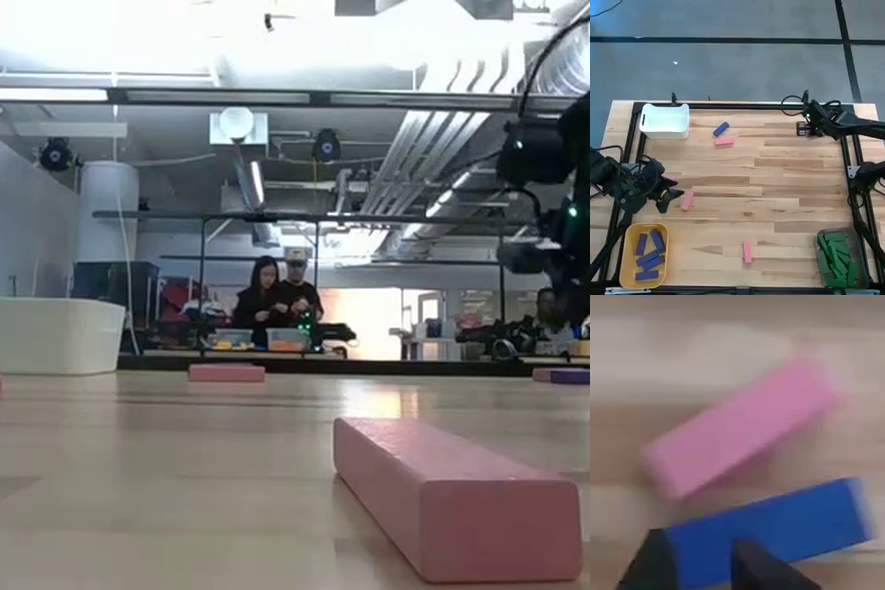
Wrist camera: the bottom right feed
For the purple block at (769, 528) versus the point at (765, 356), the deeper object is the point at (765, 356).
The pink block at (743, 426) sits 0.173 m from the camera.
The distance from the camera to the point at (835, 519) is 0.165 m.
The actual distance between the point at (705, 344) and the purple block at (769, 528) is close to 0.084 m.
